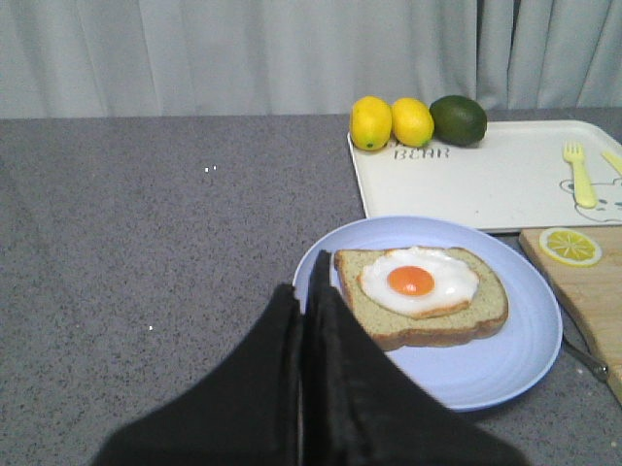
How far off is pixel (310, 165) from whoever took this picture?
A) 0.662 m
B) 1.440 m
A
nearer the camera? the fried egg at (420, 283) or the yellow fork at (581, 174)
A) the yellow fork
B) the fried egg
B
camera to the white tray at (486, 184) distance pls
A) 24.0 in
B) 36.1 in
A
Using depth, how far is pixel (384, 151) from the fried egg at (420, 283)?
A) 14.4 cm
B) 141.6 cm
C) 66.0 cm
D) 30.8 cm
D
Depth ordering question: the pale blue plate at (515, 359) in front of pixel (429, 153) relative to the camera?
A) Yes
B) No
A
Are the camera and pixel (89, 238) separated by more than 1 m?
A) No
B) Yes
A
